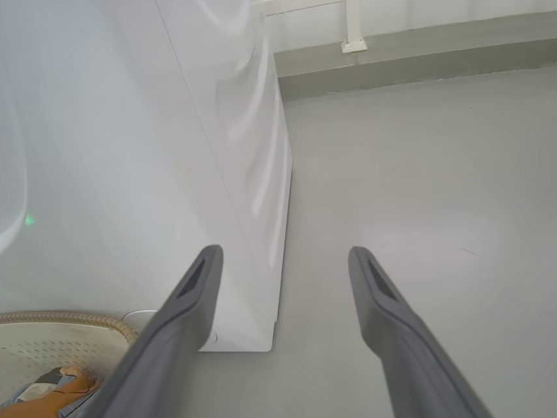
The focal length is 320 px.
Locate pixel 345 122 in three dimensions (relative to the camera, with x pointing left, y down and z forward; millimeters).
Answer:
(-165, -215, 815)

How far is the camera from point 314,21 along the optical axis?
1.029 meters

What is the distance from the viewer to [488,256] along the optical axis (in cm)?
45.8

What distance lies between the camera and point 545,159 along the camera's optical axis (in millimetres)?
583

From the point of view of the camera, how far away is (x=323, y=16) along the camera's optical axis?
3.318 ft

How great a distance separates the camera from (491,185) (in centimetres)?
56.1

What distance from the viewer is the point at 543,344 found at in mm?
357

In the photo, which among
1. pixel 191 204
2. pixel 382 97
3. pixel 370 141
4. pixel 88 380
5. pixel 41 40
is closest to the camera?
pixel 41 40

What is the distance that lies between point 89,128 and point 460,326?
441 mm

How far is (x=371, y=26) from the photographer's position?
1066mm

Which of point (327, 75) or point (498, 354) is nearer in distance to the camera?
point (498, 354)

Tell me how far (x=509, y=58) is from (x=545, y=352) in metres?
0.798

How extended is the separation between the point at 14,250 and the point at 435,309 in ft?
1.556

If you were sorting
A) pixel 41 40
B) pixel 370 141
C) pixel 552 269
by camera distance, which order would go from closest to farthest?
1. pixel 41 40
2. pixel 552 269
3. pixel 370 141

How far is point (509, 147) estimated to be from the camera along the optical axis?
63.1cm

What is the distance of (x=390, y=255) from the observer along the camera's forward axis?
491mm

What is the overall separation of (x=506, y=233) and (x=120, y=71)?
1.788 ft

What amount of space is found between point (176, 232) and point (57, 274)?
5.96 inches

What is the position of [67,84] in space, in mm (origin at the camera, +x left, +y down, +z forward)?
(112, -66, 169)

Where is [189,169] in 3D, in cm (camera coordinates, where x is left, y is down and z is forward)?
(5.8, -2.5, 20.9)

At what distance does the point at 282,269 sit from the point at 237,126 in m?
0.246

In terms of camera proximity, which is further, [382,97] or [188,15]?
[382,97]

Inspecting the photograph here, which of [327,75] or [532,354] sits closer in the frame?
[532,354]
